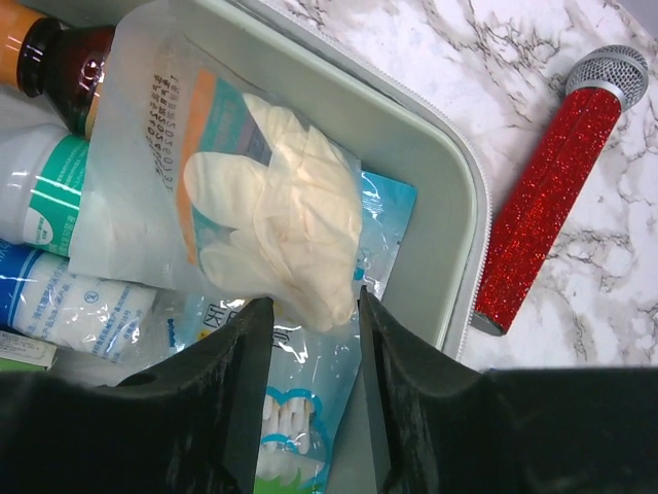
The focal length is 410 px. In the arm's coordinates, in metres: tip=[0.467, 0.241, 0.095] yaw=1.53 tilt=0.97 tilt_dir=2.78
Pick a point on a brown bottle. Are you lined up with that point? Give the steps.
Brown bottle: at (53, 61)
Spot straight below the gripper: (315, 302)
Offset right in the picture ≈ -0.088 m
Offset up in the picture ≈ 0.086 m
Picture right, in the arm's axes = (cos(yaw), sin(yaw)) = (cos(1.53), sin(1.53)) = (0.041, 0.999)
Picture up, in the arm's axes = (-sin(yaw), cos(yaw)) = (-0.999, 0.041)
Move = offset right × picture right + offset up × picture up = -0.088 × (0.041, 0.999) + 0.086 × (-0.999, 0.041) = (-0.090, -0.084) m
New position = tip + move = (0.467, 0.241) + (-0.090, -0.084) = (0.377, 0.157) m
Distance to move = √((-0.090)² + (-0.084)²) = 0.123 m
Lined up (within 0.02 m)? 0.123 ≥ 0.02, so no
